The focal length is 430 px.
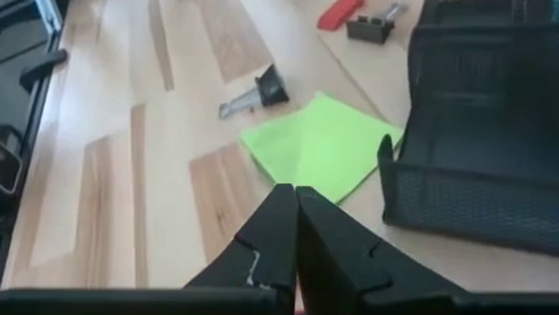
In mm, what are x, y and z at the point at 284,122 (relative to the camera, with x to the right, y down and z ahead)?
(3, -24, 300)

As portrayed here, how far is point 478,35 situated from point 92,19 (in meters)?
0.497

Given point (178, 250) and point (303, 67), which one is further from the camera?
point (303, 67)

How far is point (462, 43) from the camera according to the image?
0.244 meters

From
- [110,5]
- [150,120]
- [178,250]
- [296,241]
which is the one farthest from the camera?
[110,5]

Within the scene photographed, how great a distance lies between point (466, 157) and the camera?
242mm

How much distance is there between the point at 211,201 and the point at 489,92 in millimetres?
182

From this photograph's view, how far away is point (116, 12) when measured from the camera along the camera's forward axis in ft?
1.805

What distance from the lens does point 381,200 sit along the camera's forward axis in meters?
0.241

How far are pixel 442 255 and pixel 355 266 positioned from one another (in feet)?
0.532

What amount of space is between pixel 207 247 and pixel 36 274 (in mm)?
122

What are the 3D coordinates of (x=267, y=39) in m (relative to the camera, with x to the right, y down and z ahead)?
(-0.011, -0.108, 0.389)

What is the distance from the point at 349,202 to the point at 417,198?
1.92 inches

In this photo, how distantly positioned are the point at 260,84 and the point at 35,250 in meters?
0.200

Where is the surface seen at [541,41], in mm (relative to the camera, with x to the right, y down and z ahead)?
(138, -61, 231)

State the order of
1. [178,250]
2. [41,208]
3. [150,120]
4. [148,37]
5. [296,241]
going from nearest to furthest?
1. [296,241]
2. [178,250]
3. [41,208]
4. [150,120]
5. [148,37]

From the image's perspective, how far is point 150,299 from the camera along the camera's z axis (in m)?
0.035

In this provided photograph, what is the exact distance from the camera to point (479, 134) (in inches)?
9.83

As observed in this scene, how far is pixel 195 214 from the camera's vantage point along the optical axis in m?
0.272

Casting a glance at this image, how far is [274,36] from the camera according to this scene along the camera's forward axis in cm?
38.9

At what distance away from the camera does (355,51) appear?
1.108 feet

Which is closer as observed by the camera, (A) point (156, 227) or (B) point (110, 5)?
(A) point (156, 227)

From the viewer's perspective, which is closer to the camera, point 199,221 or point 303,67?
point 199,221
